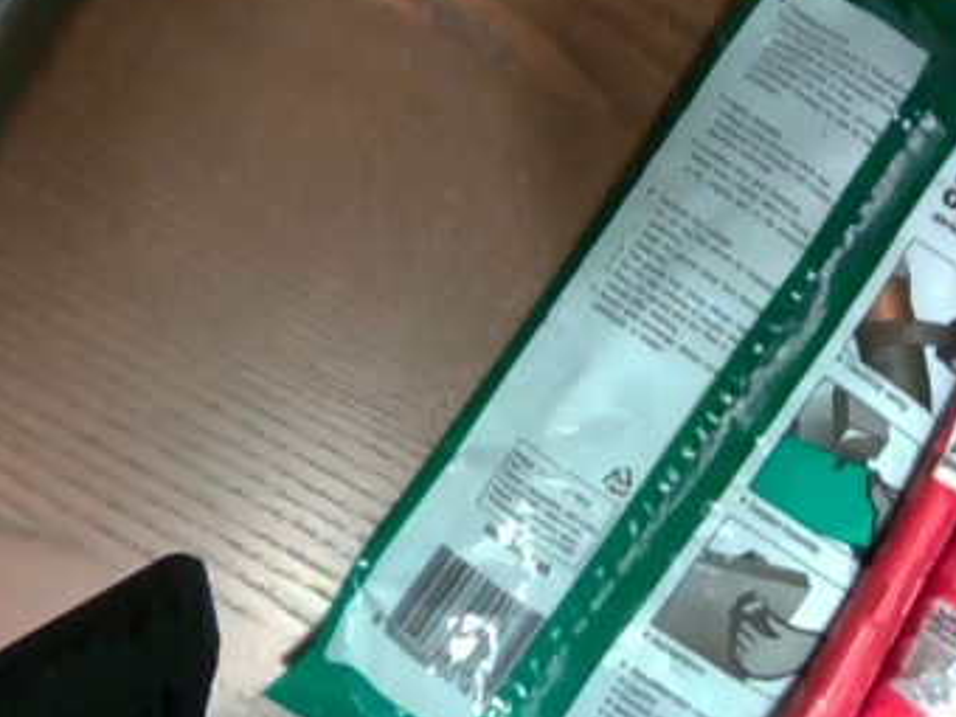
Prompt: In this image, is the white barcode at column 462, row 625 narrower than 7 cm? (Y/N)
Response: Y

